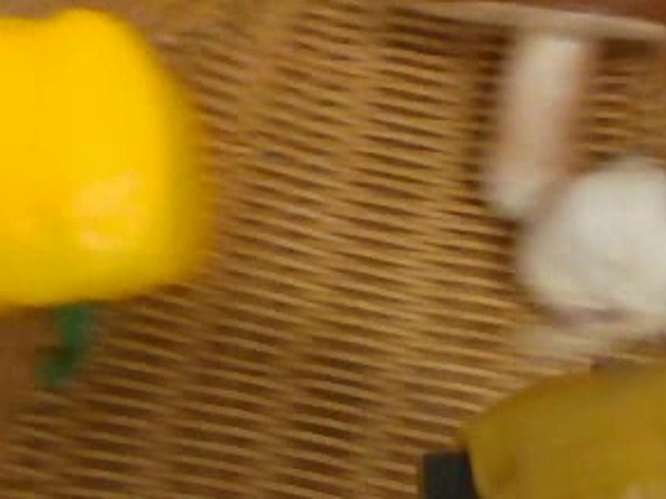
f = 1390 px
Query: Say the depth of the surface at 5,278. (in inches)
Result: around 13.6 inches
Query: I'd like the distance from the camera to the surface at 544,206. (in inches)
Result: around 14.3 inches
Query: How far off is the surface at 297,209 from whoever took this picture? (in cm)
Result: around 40.3 centimeters
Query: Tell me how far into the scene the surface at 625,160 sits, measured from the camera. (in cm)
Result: around 38.7 centimeters
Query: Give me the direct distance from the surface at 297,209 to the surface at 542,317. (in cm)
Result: around 7.8 centimeters
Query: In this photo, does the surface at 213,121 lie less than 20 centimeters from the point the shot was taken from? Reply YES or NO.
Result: NO
